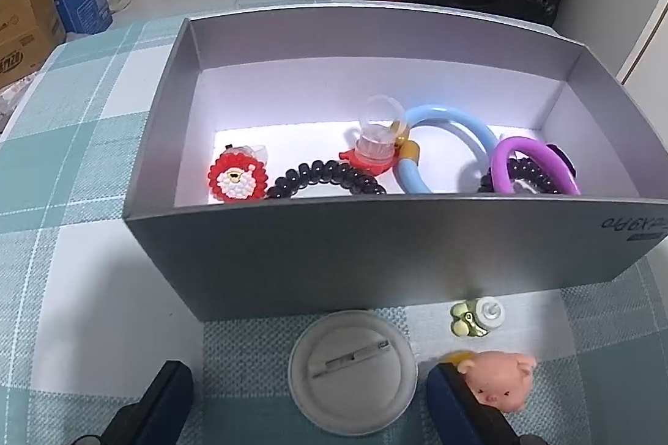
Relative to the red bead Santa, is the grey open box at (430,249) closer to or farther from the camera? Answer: closer
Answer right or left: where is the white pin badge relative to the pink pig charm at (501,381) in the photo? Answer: left
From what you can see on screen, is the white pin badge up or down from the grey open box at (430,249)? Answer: down
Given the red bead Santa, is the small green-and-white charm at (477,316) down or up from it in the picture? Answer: down
